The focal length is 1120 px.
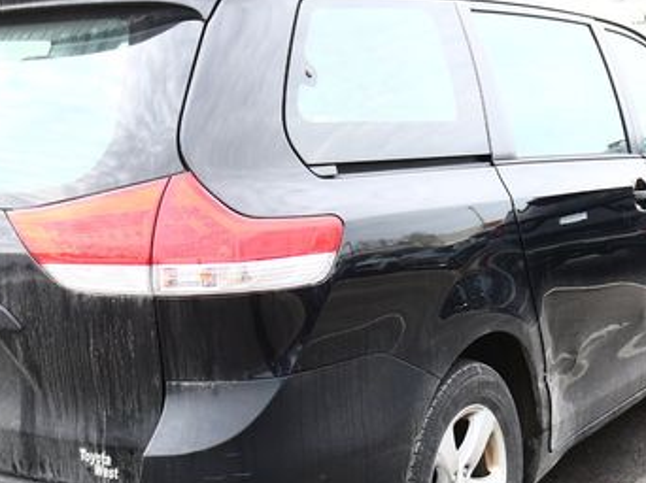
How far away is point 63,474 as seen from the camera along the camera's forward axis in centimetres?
243

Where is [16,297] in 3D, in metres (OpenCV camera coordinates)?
(-0.67, 0.12, 2.40)

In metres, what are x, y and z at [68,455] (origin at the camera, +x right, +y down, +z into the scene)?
(-0.56, 0.47, 2.42)

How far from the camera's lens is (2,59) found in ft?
8.86

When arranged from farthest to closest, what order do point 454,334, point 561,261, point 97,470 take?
point 561,261, point 454,334, point 97,470

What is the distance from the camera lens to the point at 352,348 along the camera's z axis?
8.26 feet

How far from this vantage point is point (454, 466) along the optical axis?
2.98m

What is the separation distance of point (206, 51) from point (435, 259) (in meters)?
0.77

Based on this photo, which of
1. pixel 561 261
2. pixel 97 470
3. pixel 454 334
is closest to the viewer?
pixel 97 470

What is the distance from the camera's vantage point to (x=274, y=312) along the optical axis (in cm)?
236

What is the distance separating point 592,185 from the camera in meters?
3.67

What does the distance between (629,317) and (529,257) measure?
34.6 inches

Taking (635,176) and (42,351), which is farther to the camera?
(635,176)

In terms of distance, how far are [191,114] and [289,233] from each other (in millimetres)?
334

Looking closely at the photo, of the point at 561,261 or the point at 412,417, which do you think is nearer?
the point at 412,417

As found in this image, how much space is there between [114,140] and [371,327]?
0.71 metres

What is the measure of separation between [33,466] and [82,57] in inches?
37.1

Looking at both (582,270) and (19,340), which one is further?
(582,270)

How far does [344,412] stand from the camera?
2505 millimetres

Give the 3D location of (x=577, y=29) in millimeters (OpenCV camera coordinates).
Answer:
(904, -757, 4126)

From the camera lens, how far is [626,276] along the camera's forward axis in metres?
3.87

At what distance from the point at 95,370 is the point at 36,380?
17 cm

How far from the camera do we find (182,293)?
7.55ft
